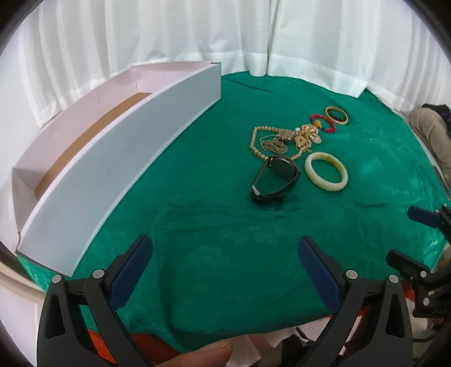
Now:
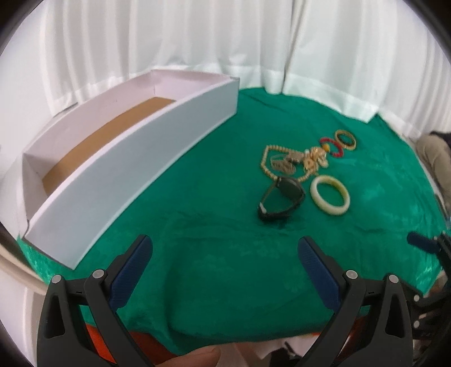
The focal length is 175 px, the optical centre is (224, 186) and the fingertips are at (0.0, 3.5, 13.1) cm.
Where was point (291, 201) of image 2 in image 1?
[285, 181]
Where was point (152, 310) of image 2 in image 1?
[149, 311]
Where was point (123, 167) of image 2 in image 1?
[107, 163]
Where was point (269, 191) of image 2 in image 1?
[261, 172]
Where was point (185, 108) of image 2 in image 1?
[165, 96]
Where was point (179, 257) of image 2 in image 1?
[171, 251]
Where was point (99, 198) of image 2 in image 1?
[86, 198]
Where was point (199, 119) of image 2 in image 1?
[182, 106]
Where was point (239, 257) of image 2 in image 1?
[235, 246]
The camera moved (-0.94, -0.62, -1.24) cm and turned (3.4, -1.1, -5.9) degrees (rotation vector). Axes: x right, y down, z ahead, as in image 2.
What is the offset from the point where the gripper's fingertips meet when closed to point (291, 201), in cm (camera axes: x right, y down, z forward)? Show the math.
In image 1: (285, 181)
Lens distortion: small
Corrected for the turn = (285, 181) rotated by (-3.4, 1.1, 5.9) degrees = (289, 198)
Disparity in y = 198 - 201 = -3 px, too small to triangulate
Depth ~ 24.6 cm
Right of the camera ~ 10.0 cm
Down from the camera ~ 2.2 cm
Offset = (right, down, depth) - fingertips = (10.0, 2.2, 24.6) - (0.0, 3.5, 13.1) = (10.0, -1.3, 11.5) cm
Would the fingertips close on that exact spot? no
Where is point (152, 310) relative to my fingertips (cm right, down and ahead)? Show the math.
In image 1: (149, 311)
Lens distortion: too large to triangulate
Depth ~ 14.0 cm
Right of the camera ~ -7.7 cm
Down from the camera ~ 13.3 cm
Offset = (right, down, depth) - fingertips = (-7.7, 13.3, 14.0) - (0.0, 3.5, 13.1) = (-7.7, 9.8, 0.9) cm
Would the fingertips close on that exact spot? no
